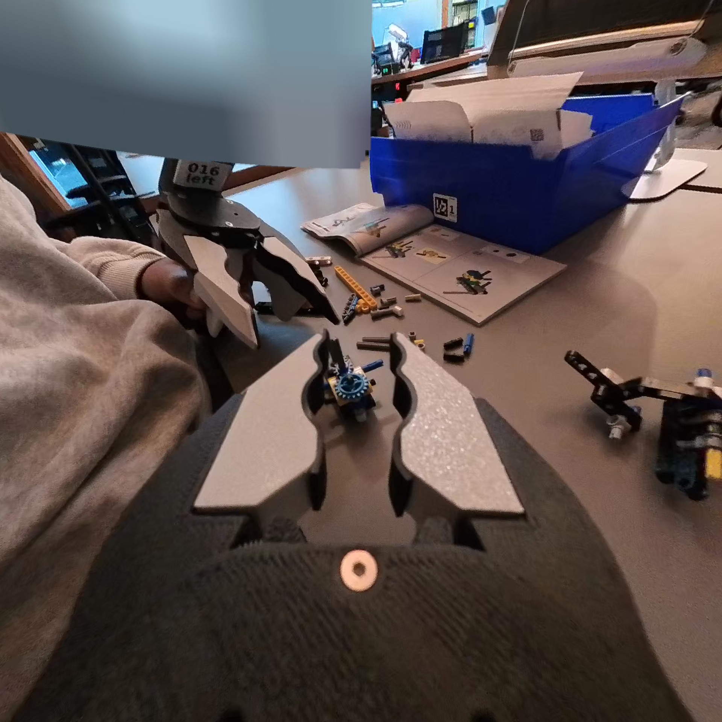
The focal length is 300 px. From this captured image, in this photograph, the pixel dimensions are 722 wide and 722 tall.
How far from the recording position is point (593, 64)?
0.34 metres

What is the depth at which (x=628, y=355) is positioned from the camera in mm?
218

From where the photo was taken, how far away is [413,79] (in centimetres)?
216.5

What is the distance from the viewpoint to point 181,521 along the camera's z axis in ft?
0.20

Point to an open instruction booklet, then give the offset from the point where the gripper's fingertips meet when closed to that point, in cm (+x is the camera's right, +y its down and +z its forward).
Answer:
(449, 266), offset (9.8, -9.1, 18.4)

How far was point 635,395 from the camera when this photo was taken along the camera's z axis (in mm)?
172

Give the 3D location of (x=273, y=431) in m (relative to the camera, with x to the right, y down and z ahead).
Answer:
(-0.023, 0.019, 0.081)

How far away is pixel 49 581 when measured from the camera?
0.15 metres

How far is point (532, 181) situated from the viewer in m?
0.29

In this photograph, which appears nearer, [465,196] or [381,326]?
[381,326]

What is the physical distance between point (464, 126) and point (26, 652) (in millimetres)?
486

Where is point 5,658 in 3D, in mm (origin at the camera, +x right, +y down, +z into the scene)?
(-163, 136, 139)

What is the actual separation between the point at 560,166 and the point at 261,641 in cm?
35.4

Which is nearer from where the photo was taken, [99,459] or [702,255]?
[99,459]

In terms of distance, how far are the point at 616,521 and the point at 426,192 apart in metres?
0.40

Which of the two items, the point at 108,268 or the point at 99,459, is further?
the point at 108,268

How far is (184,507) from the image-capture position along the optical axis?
63mm

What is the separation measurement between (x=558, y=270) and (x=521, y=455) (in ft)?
0.96
